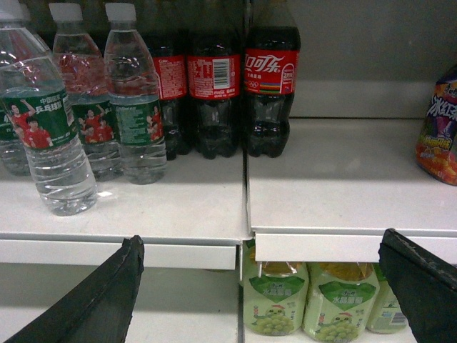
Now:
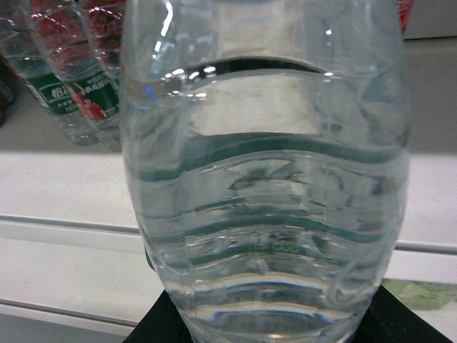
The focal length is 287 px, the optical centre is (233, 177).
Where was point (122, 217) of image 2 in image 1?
[46, 227]
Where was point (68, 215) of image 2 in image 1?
out of view
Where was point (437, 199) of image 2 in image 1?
[325, 205]
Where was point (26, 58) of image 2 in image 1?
out of view
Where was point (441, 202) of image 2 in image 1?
[328, 207]
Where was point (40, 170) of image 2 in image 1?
out of view
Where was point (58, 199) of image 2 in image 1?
out of view
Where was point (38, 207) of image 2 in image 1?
out of view
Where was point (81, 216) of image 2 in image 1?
out of view
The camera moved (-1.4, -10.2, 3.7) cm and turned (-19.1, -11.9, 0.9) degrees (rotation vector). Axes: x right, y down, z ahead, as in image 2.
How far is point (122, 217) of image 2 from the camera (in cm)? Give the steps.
Match in image 1: (46, 227)
Lens distortion: small
Corrected for the turn = (46, 227) rotated by (19.1, 11.9, -0.9) degrees = (122, 132)
Shift in y = 132 − 217 = -85 px
Pixels from centre = 132 − 177 = -45 px
Depth = (focal length × move down − pixels from centre × move ahead) ÷ shift = (287 × (-10.2) − (-45) × 3.7) ÷ (-85) = (-2927.4 − (-166.5)) ÷ (-85) = -2760.9 ÷ (-85) = 32.5 cm
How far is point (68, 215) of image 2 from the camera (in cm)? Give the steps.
Match in image 1: out of view, so can't triangulate
Estimated depth ≈ 33.9 cm
